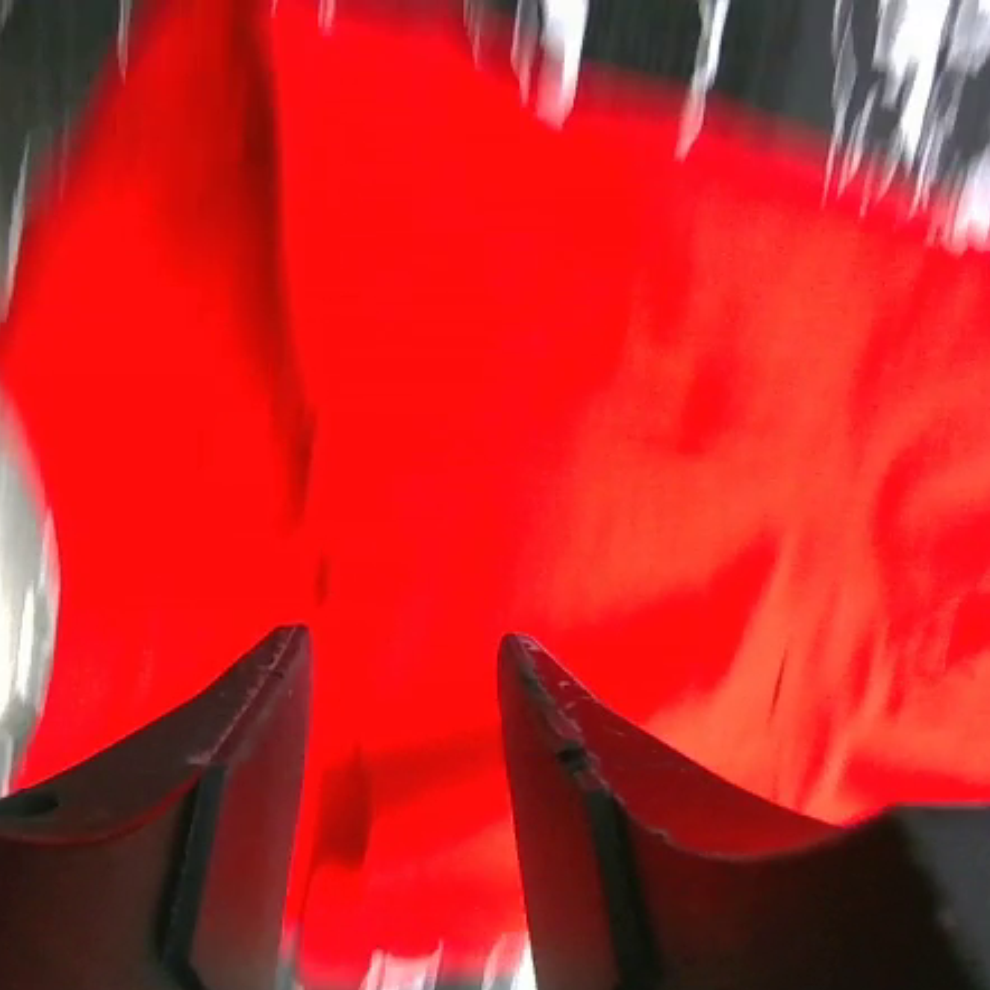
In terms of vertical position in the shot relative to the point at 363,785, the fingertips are further up.
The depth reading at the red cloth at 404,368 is 7.8 inches.
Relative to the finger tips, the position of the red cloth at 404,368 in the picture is higher.
